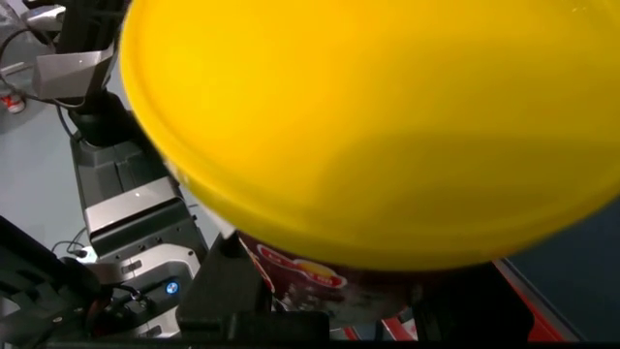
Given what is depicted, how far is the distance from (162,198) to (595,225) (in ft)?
1.853

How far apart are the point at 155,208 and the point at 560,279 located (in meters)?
0.536

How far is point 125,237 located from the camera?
0.519 m

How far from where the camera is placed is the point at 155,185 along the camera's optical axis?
56.1 centimetres

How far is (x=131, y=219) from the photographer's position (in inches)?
20.55

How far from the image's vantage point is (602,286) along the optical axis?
24.3 centimetres

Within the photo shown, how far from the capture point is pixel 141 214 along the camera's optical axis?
52.8 cm

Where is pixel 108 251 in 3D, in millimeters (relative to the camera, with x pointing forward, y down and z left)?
(512, 119, 320)

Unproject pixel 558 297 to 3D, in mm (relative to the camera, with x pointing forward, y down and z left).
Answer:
(242, 90, -189)

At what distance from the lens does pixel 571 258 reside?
0.257 metres

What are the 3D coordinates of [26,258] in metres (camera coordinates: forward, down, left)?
(0.306, 0.077, 0.268)

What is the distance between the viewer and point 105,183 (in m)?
0.560

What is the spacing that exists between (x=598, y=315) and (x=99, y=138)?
0.713 m

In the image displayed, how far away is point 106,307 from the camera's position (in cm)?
42.5

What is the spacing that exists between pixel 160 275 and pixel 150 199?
133 mm

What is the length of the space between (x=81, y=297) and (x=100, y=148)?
328 mm

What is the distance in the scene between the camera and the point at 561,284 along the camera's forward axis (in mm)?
246

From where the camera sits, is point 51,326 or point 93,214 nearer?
point 51,326

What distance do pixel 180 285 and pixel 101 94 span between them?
0.354m
